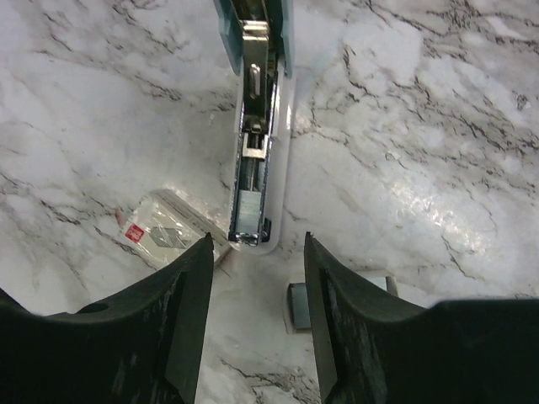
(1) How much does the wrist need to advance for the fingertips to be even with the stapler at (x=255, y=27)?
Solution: 0.06 meters.
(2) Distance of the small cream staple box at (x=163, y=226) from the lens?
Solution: 0.18 meters.
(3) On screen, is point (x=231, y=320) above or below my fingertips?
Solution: Below.
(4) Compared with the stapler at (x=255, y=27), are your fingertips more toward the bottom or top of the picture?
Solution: Bottom.
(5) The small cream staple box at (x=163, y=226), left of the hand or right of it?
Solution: Left.
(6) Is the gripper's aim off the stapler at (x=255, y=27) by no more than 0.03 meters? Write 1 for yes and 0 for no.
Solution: 0
